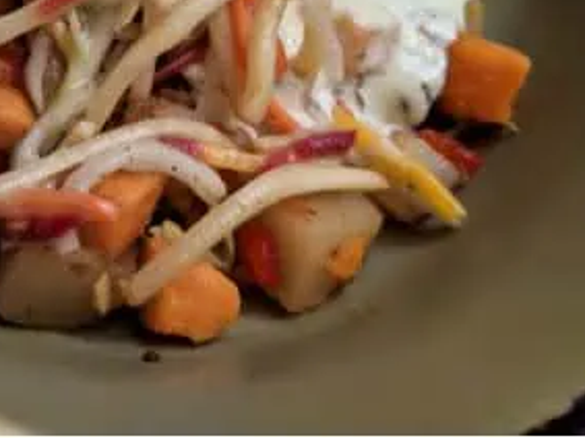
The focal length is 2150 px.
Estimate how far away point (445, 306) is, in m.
0.379
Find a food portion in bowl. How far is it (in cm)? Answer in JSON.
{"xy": [38, 3], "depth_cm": 40.7}
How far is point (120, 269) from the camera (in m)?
0.391
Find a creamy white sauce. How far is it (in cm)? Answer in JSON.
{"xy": [397, 27], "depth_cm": 43.3}
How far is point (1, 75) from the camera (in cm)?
41.2
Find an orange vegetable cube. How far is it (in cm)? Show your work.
Location: (482, 79)
Edges: (462, 118), (501, 44)
Size in the image = sqrt((501 - 462)**2 + (118 - 44)**2) = 84 px
Real size ~ 1.7 cm
Distance = focal length * real size / size in the image = 2150 * 1.7 / 84 = 43.5 cm
